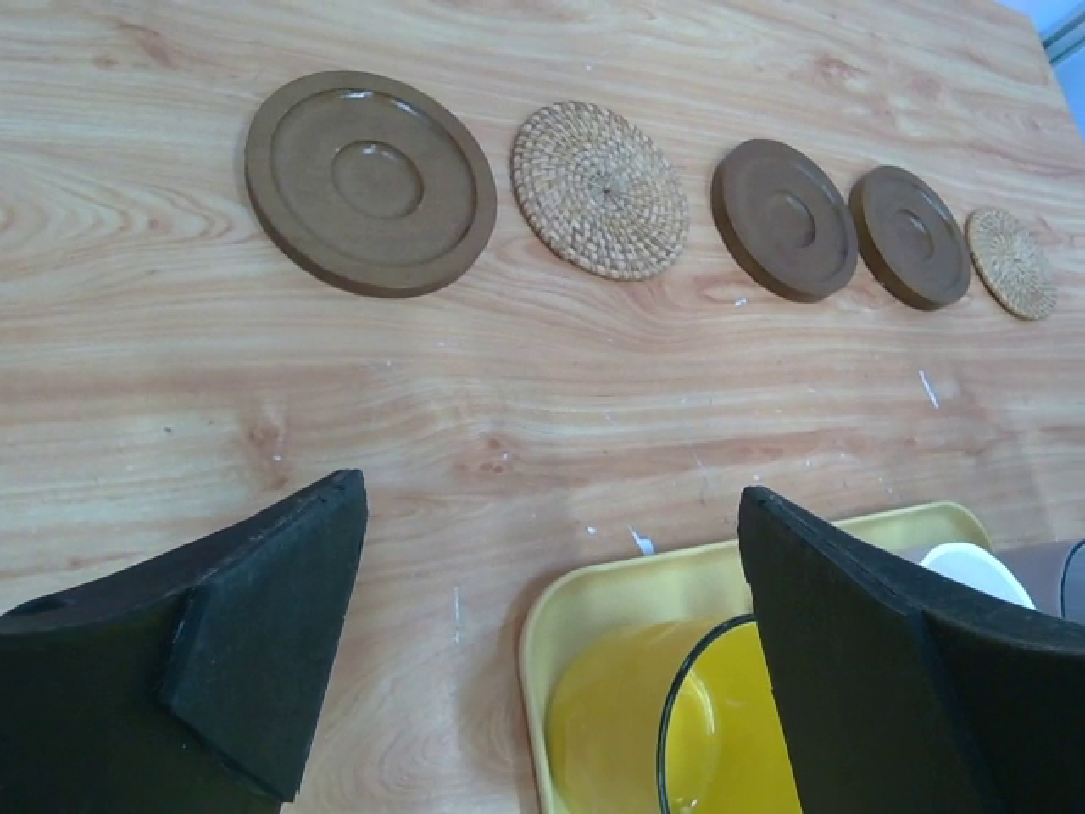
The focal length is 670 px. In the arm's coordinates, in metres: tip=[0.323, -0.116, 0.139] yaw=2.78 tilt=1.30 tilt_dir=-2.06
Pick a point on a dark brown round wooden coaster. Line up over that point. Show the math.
Dark brown round wooden coaster: at (912, 246)
Spot straight below the gripper: (416, 573)
Error right in the picture: about 0.320 m
Error up in the picture: about 0.250 m
Picture right, in the arm's axes = (cos(yaw), sin(yaw)) = (cos(2.78), sin(2.78)) = (-0.935, 0.354)
Picture up, in the arm's axes = (-sin(yaw), cos(yaw)) = (-0.354, -0.935)
Move = error right * picture right + error up * picture up = 0.320 * (-0.935, 0.354) + 0.250 * (-0.354, -0.935) = (-0.388, -0.120) m
Target = tip + move = (0.323, -0.116) + (-0.388, -0.120) = (-0.065, -0.236) m
Distance to move = sqrt((-0.388)^2 + (-0.120)^2) = 0.406 m
Already lined up (within 0.02 m)? 0.406 >= 0.02, so no
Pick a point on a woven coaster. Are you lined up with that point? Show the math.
Woven coaster: at (600, 195)
Spot straight below the gripper: (416, 573)
Error right in the picture: about 0.076 m
Error up in the picture: about 0.202 m
Picture right, in the arm's axes = (cos(yaw), sin(yaw)) = (cos(2.78), sin(2.78)) = (-0.935, 0.354)
Picture up, in the arm's axes = (-sin(yaw), cos(yaw)) = (-0.354, -0.935)
Move = error right * picture right + error up * picture up = 0.076 * (-0.935, 0.354) + 0.202 * (-0.354, -0.935) = (-0.143, -0.162) m
Target = tip + move = (0.323, -0.116) + (-0.143, -0.162) = (0.180, -0.278) m
Distance to move = sqrt((-0.143)^2 + (-0.162)^2) = 0.216 m
Lined up (within 0.02 m)? 0.216 >= 0.02, so no
